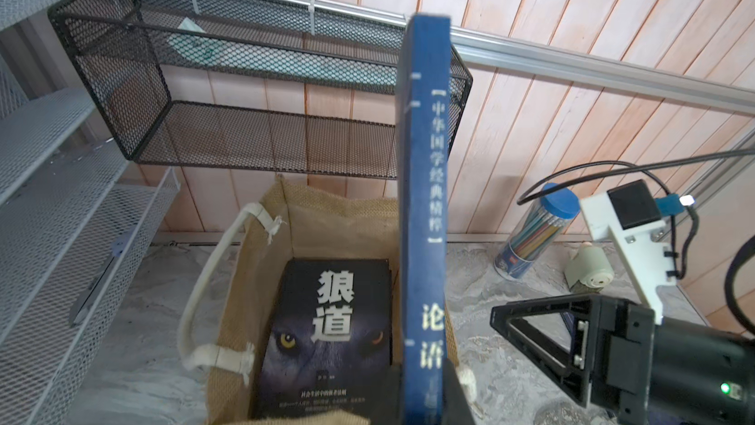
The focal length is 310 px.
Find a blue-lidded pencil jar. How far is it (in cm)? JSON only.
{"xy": [553, 210], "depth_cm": 48.8}
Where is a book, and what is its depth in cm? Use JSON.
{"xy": [326, 361], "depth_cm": 35.8}
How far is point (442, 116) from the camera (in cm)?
6.5
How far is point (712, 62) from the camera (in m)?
0.53
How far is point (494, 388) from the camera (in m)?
0.48
